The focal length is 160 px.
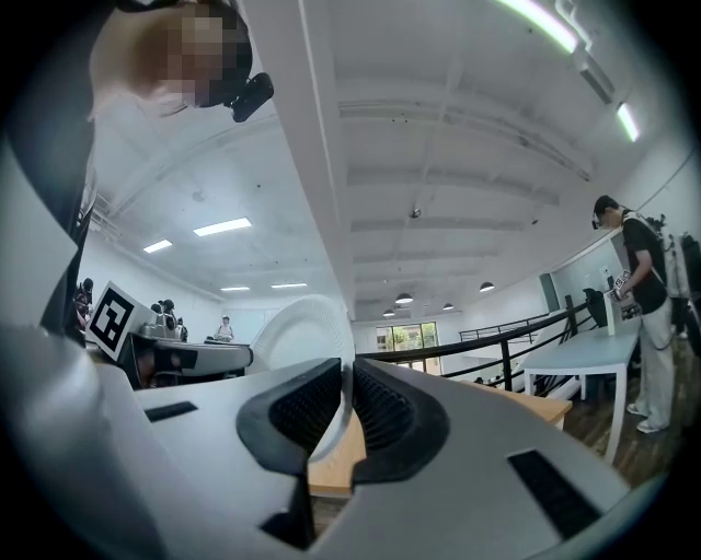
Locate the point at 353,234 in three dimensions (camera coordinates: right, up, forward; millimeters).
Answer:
(117, 1156, 4235)

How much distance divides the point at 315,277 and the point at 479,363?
929.2cm

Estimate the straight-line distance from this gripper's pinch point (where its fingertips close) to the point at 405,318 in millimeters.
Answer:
8557

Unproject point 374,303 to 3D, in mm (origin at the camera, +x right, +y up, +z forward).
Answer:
(1308, -1279, 8449)

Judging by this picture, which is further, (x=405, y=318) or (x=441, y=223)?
(x=405, y=318)

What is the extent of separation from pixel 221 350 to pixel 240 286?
6735 mm

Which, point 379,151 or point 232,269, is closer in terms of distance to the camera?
point 379,151

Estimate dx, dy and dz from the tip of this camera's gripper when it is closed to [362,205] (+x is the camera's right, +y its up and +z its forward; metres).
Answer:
(0.289, 1.624, 3.238)

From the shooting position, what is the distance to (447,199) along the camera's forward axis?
3.157 m

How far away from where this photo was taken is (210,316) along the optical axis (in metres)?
5.756

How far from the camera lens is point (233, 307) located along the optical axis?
6.354 metres

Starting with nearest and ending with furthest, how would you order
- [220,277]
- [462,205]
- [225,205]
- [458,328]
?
[225,205], [462,205], [220,277], [458,328]

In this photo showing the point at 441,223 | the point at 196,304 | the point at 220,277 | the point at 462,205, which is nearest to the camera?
the point at 462,205

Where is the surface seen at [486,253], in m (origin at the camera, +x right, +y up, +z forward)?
(5.039, 0.938, 4.995)

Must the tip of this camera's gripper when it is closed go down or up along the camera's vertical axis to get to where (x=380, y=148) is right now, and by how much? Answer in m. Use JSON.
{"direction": "up", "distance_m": 2.077}

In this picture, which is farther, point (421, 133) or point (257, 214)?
point (257, 214)

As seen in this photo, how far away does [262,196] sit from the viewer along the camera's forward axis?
9.520 ft

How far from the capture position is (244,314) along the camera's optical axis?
20.338 ft

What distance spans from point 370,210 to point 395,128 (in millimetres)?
1799

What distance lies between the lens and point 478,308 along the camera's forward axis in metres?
6.476

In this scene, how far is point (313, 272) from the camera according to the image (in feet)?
19.986

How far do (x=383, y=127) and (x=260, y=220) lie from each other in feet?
10.434

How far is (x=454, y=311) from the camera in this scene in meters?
7.666

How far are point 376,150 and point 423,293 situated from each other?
6869 mm

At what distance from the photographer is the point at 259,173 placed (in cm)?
239.2

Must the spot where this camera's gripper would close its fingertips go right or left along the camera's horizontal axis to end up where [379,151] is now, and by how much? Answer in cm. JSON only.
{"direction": "right", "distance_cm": 49.1}

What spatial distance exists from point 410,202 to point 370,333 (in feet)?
21.420
